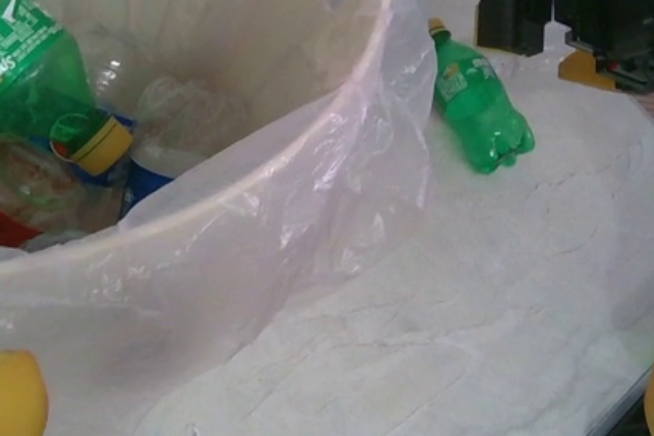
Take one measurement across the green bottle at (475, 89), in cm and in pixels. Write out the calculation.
Actual span ≈ 6.0 cm
Edges: (439, 111), (496, 78)
Span in the image = √((496 − 439)² + (111 − 78)²) = 66 px
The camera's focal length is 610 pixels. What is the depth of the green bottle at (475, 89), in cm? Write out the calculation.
Distance = focal length × actual span ÷ span in the image = 610 × 6.0 ÷ 66 = 55.5 cm
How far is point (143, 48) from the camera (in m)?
0.357
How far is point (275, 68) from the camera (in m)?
0.307
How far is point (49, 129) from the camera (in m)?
0.300
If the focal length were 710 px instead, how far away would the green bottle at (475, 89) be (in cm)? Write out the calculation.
Distance = focal length × actual span ÷ span in the image = 710 × 6.0 ÷ 66 = 64.5 cm
